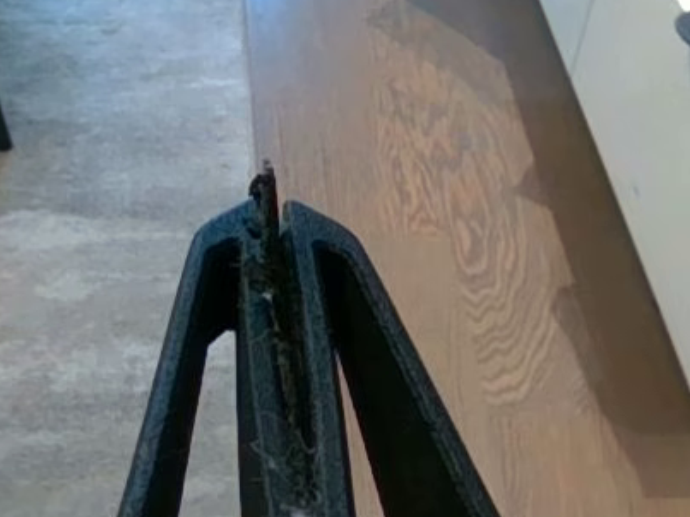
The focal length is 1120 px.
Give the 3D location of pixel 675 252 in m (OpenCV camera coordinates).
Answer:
(0.380, -0.004, 1.372)

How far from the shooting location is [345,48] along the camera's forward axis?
191.2 cm

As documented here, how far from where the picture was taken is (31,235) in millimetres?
1556

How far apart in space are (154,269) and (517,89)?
2.307ft

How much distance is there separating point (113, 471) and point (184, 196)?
498 mm

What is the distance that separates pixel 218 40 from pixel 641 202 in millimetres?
790

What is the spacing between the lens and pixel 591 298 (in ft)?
5.123

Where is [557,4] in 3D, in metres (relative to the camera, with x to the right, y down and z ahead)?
(0.319, -0.393, 1.800)

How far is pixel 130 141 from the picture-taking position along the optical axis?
1709 mm

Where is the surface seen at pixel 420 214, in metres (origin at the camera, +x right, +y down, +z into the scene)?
(0.101, -0.061, 1.646)

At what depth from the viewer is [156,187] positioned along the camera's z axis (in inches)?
64.64

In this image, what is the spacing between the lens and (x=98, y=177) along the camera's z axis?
1650mm

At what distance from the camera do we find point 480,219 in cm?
165.0

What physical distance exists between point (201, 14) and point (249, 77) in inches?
7.96

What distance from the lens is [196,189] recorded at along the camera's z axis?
164.8 centimetres

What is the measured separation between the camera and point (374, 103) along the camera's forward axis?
1.817 meters
